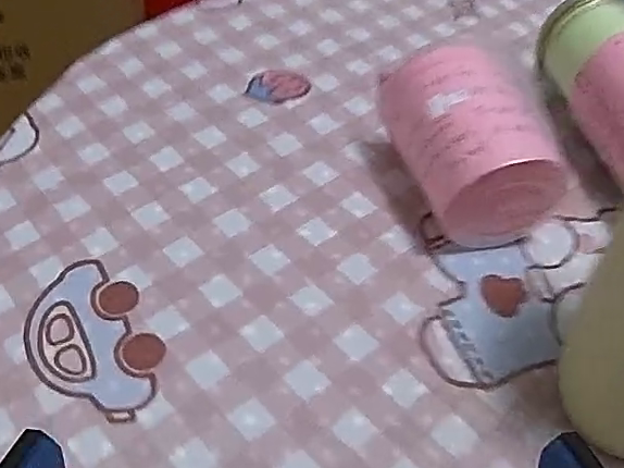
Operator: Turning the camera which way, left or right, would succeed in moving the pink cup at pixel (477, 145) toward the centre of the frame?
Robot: Right.
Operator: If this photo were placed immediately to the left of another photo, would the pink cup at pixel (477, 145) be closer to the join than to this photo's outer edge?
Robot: Yes.
